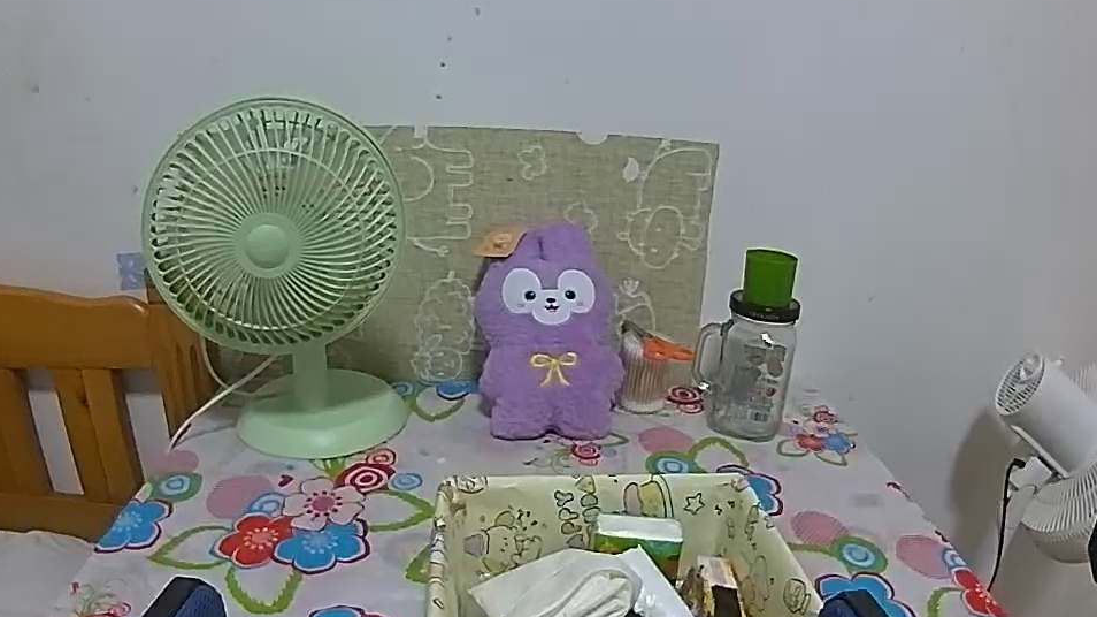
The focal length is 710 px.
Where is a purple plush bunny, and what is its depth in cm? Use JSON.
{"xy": [546, 347], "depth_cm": 67.9}
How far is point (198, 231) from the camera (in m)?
0.51
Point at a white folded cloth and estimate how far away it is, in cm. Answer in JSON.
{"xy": [561, 598], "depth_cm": 34.0}
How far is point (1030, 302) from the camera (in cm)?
81.0
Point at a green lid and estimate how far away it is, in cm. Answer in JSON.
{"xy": [769, 280], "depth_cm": 65.0}
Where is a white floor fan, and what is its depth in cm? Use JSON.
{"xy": [1084, 442], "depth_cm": 67.4}
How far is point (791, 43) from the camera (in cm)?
68.4
